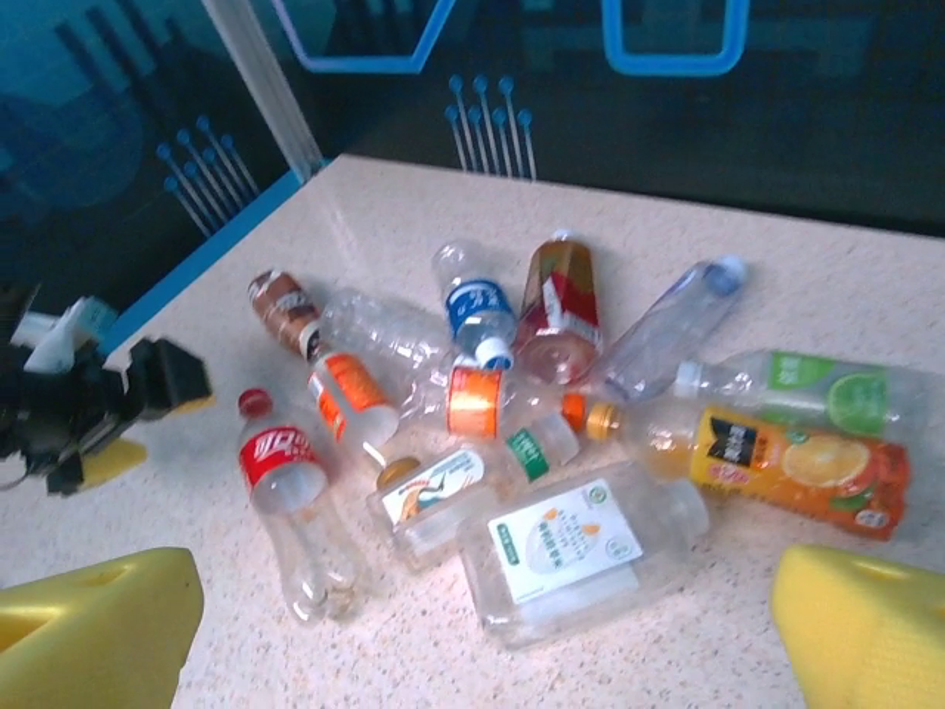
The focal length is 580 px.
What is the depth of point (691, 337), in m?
0.478
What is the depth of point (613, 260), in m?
0.617
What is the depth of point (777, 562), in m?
0.385
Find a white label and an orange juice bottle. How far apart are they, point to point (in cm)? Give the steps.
White label: pixel (555, 542), depth ~ 37.7 cm
Orange juice bottle: pixel (848, 480), depth ~ 35.1 cm
Offset across the image ~ 18.2 cm
Depth offset = 37.7 - 35.1 = 2.6 cm
Straight-line distance = sqrt(offset across the image**2 + depth offset**2) = sqrt(18.2**2 + 2.6**2) = 18.4 cm
